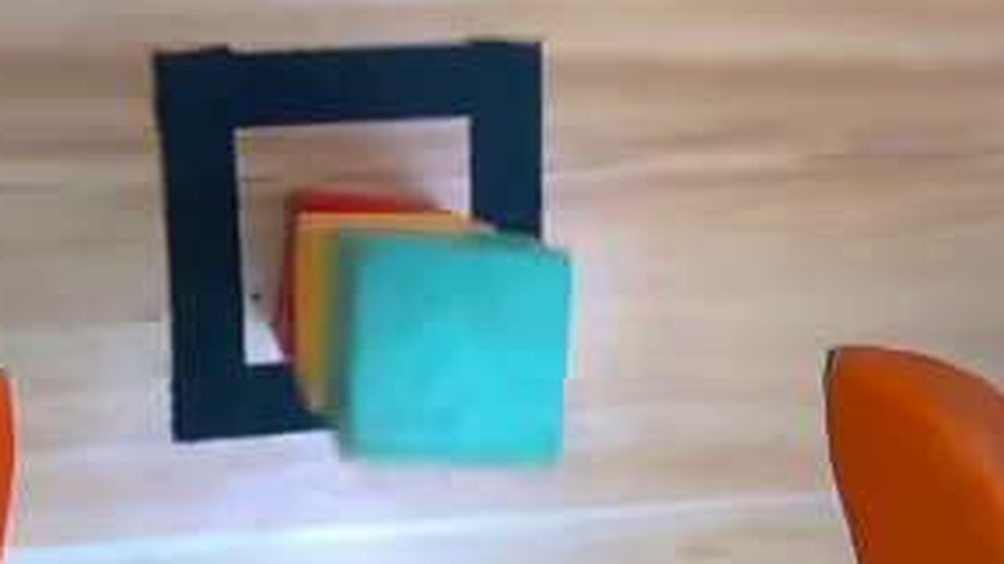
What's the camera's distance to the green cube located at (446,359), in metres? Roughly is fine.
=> Approximately 0.25 m.
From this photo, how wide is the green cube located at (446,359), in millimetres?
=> Roughly 43 mm.
